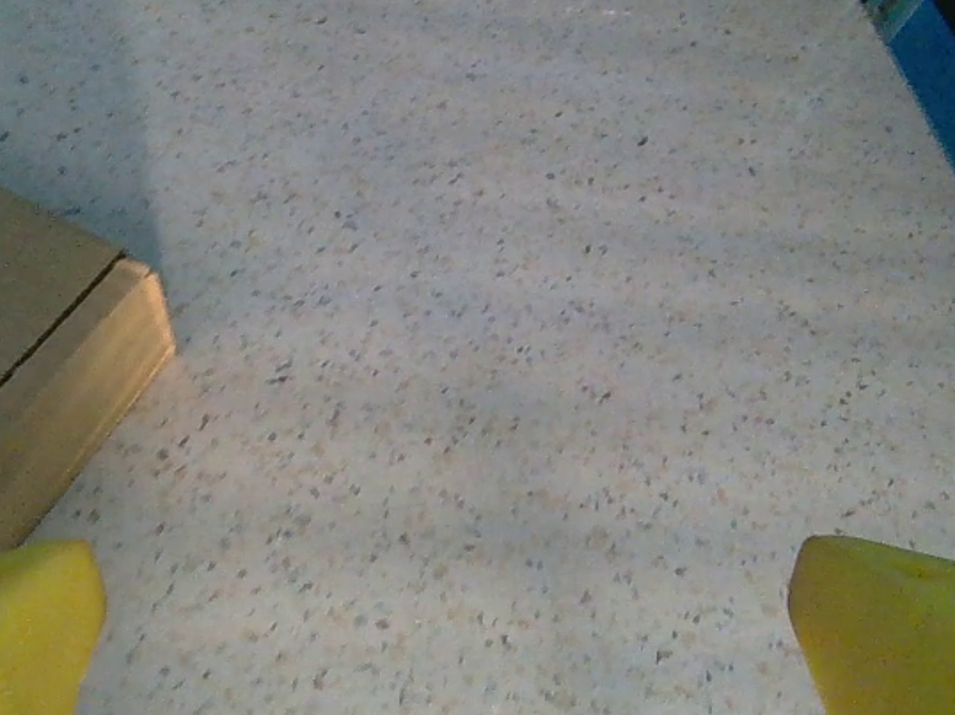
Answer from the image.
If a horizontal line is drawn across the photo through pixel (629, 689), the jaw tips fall above it.
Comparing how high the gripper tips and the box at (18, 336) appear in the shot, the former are lower.
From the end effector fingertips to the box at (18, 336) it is 5.2 in.
